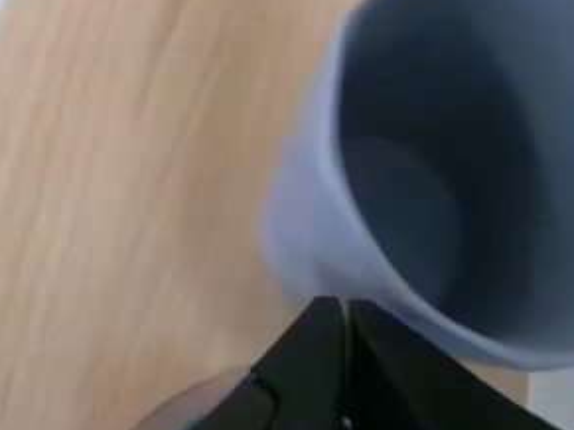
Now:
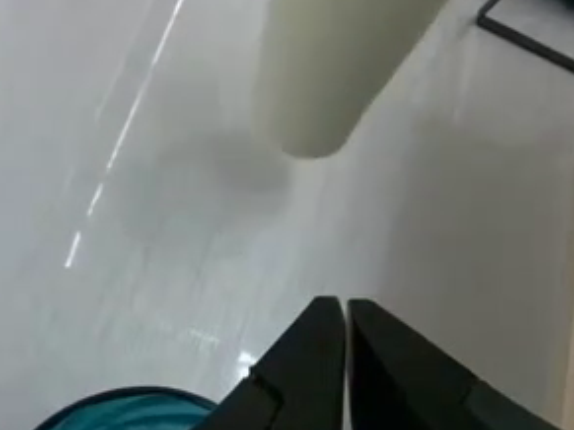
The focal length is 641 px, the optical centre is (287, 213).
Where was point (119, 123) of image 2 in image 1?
out of view
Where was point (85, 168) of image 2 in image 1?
out of view
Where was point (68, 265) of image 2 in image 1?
out of view
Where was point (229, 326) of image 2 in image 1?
out of view
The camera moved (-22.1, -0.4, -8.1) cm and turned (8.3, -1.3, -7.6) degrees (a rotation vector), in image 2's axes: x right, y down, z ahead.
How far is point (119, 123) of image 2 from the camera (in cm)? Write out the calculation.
In image 1: out of view, so can't triangulate
Depth: about 39.4 cm
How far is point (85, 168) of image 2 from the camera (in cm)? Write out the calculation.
In image 1: out of view, so can't triangulate
Depth: about 37.8 cm
